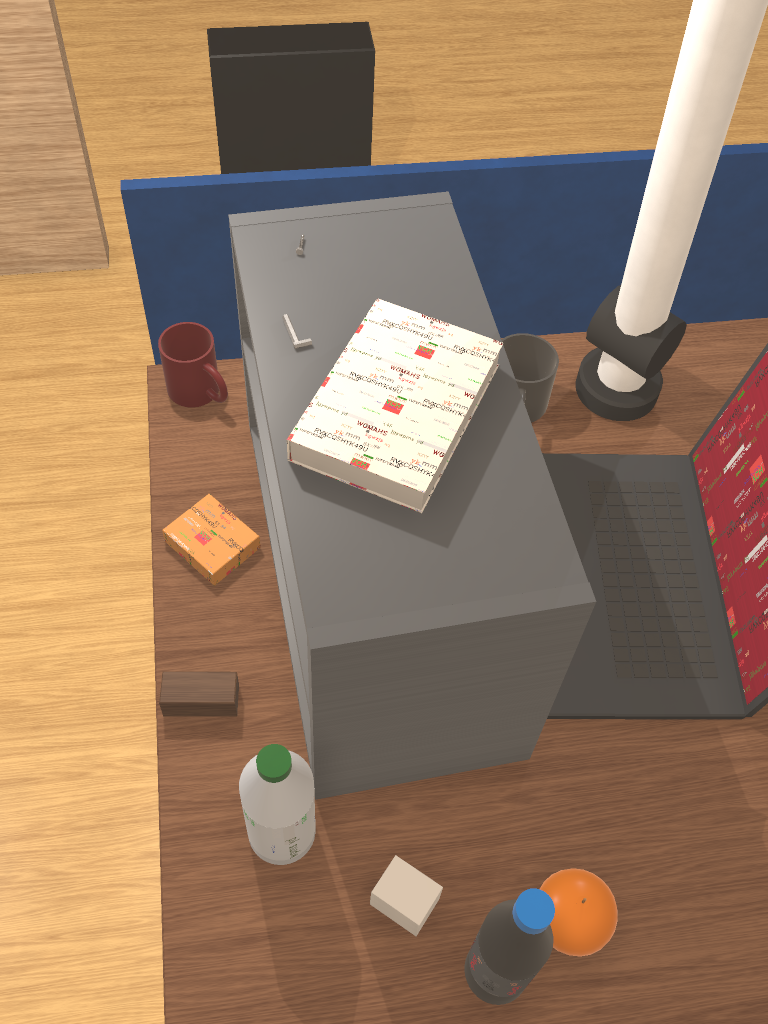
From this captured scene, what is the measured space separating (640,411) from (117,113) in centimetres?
229.3

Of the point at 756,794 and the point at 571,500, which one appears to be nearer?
the point at 756,794

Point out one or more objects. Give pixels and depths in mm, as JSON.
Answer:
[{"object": "block", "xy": [405, 895], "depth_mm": 1003}, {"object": "box", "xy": [211, 539], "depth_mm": 1233}]

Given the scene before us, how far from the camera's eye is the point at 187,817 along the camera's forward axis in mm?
1079

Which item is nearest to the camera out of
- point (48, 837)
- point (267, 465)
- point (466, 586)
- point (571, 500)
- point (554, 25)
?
point (466, 586)

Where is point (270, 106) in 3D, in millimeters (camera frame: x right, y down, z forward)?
(-268, -957, 2536)

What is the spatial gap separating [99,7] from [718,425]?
9.523 ft

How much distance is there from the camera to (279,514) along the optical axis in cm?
107.4

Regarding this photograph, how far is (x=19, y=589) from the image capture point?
7.303ft

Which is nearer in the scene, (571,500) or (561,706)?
(561,706)

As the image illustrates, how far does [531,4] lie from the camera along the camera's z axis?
3.514 m

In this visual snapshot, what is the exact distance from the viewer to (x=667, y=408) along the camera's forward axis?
4.614ft

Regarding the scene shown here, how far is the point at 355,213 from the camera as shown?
1.089 meters

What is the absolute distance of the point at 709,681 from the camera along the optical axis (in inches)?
46.27

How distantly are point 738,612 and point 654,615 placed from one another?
0.297ft

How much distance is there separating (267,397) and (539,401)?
0.501m

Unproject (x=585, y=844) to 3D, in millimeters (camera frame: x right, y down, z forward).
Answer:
(203, 335, 1081)

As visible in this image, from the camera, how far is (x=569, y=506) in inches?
51.08
